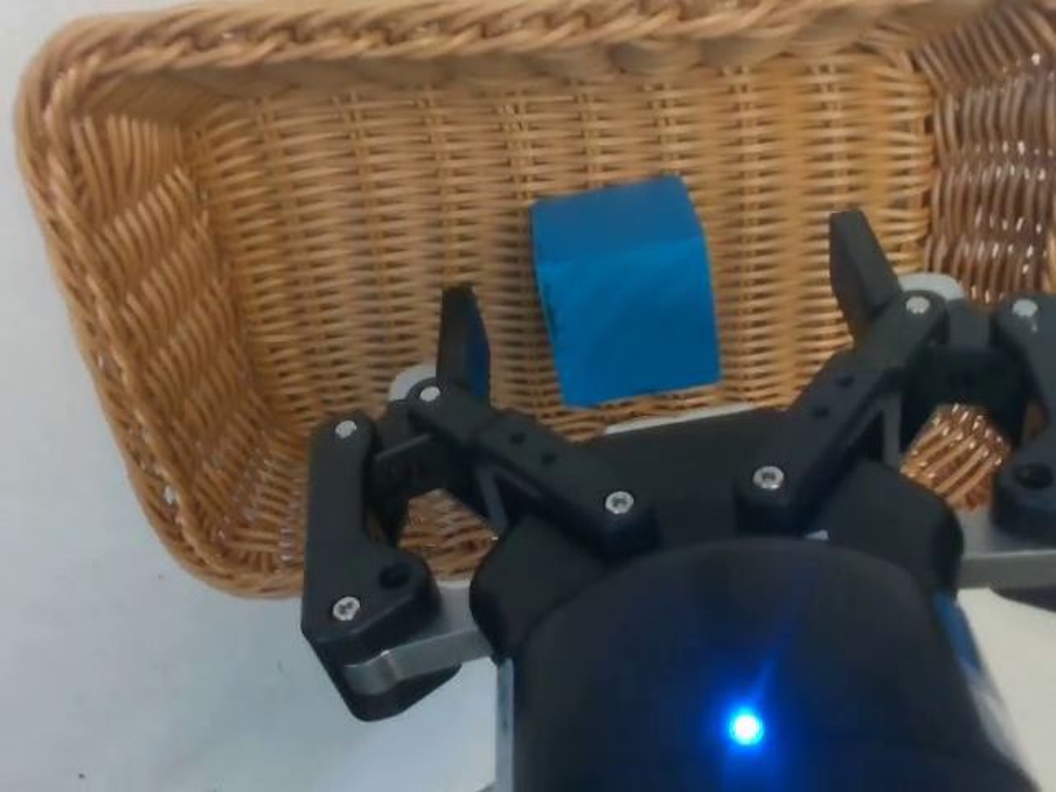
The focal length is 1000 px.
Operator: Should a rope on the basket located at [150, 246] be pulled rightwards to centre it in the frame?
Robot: yes
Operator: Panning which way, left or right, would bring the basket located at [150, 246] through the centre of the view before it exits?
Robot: left
